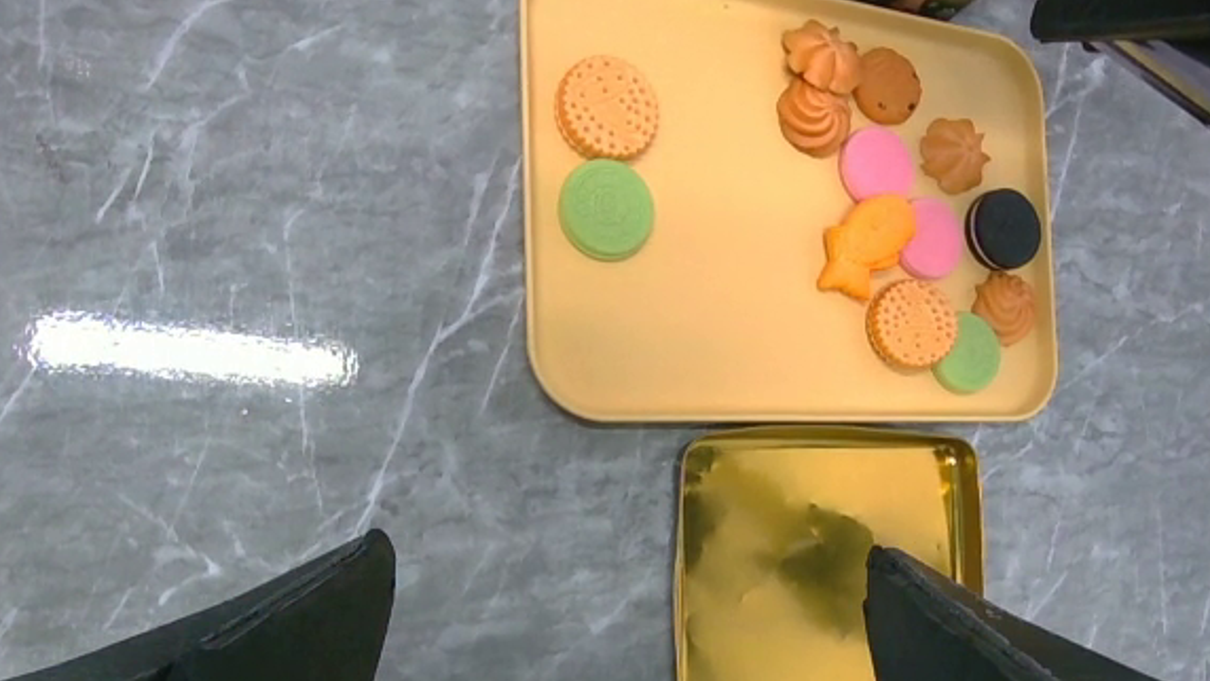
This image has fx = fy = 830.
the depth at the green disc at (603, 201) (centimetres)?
37.7 centimetres
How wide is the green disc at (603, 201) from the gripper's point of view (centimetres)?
4.4 centimetres
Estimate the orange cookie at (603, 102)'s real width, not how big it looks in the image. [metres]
0.048 metres
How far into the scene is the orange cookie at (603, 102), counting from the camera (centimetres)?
37.6 centimetres
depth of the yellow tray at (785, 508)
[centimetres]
41.4 centimetres
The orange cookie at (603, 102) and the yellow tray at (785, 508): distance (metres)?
0.210 metres
